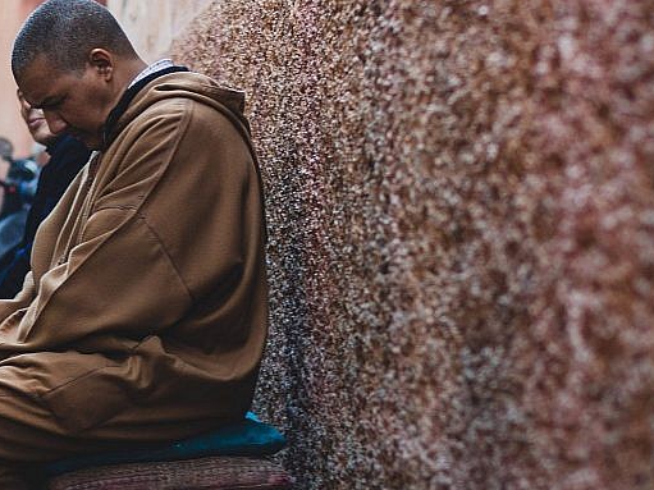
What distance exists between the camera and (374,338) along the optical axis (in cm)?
236

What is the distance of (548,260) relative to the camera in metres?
1.59

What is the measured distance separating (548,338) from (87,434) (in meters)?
1.30

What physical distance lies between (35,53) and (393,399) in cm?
133

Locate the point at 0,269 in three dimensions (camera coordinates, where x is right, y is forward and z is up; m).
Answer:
(-1.21, 4.75, -0.09)

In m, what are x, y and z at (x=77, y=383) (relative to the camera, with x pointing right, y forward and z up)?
(-0.50, 2.60, -0.28)

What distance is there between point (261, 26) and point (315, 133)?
758mm

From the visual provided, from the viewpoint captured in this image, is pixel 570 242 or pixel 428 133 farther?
pixel 428 133

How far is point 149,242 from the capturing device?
2.67m

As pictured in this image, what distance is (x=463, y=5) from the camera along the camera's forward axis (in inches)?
72.9

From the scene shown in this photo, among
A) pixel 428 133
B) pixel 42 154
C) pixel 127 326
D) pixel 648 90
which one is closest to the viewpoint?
pixel 648 90

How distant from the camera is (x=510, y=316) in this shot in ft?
5.60

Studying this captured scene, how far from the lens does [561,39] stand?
5.06 feet

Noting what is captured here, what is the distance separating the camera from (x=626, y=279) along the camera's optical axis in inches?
55.2

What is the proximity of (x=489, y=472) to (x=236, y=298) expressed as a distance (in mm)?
1080

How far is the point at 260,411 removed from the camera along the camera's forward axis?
371 centimetres

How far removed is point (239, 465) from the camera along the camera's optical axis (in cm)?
262

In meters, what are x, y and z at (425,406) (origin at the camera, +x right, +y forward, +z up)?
(0.16, 2.07, -0.26)

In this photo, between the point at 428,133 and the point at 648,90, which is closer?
the point at 648,90

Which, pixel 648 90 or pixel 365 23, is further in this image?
pixel 365 23

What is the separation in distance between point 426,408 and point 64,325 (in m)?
0.93

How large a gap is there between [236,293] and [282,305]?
52cm

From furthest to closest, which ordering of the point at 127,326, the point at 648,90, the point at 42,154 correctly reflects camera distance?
the point at 42,154
the point at 127,326
the point at 648,90
